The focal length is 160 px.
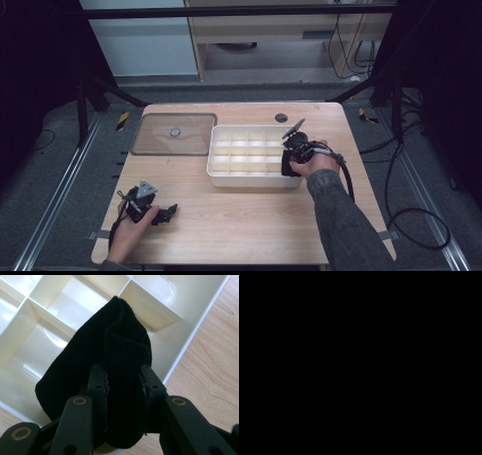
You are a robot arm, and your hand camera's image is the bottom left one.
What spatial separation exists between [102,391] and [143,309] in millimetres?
119

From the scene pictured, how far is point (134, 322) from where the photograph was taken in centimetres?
9.4

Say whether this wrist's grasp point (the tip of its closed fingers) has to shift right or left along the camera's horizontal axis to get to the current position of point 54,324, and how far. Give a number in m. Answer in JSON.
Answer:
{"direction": "left", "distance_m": 0.063}

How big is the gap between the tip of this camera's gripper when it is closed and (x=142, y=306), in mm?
84

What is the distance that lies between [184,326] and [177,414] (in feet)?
0.304

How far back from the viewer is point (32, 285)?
0.162 m

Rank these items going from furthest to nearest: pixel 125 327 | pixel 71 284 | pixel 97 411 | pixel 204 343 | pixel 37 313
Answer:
pixel 204 343 → pixel 71 284 → pixel 37 313 → pixel 125 327 → pixel 97 411

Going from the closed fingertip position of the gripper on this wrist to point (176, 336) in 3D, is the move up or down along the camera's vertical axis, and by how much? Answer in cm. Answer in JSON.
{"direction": "up", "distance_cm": 3.0}

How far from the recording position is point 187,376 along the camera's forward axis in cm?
20.3

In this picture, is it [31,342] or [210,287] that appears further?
[31,342]

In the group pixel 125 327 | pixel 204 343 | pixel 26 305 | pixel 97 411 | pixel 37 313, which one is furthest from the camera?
pixel 204 343

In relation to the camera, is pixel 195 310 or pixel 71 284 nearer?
pixel 195 310

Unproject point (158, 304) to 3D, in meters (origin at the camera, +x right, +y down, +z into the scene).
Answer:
(0.034, -0.053, 0.147)

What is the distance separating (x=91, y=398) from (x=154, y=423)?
0.104 ft

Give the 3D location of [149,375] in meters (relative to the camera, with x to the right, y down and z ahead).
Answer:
(0.016, 0.005, 0.088)

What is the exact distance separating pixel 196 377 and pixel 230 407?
0.061 metres

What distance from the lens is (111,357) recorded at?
0.288 ft

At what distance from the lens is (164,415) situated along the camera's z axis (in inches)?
2.81

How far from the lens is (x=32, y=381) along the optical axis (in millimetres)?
158

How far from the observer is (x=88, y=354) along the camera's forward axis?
10.2 cm

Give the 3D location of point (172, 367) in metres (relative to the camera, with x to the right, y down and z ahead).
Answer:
(0.035, 0.002, 0.113)

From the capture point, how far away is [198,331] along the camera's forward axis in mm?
209

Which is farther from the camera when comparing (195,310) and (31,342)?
(31,342)

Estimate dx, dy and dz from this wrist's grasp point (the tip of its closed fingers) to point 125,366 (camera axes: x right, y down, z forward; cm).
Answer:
(0.4, -0.5, -2.4)

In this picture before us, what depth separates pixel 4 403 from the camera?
0.287ft

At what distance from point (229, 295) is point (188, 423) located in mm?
228

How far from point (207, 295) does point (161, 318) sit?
0.140 feet
